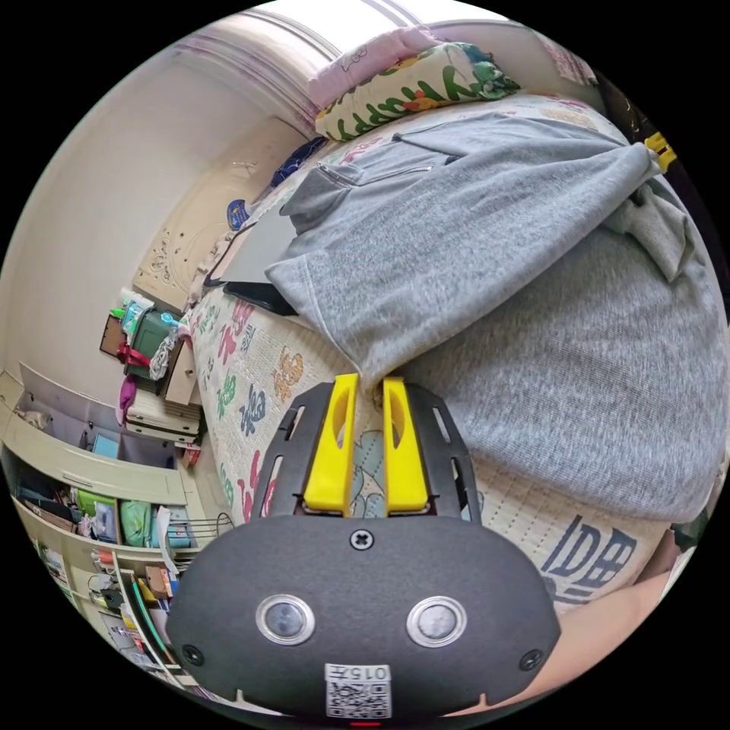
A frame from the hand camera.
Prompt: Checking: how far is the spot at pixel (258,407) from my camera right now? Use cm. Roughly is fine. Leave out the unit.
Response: 34

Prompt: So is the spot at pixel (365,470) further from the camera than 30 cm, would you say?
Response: no

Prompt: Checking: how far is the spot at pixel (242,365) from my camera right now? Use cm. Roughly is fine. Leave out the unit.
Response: 43

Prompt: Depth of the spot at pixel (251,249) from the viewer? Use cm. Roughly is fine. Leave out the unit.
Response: 76

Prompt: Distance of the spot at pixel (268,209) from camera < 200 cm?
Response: yes

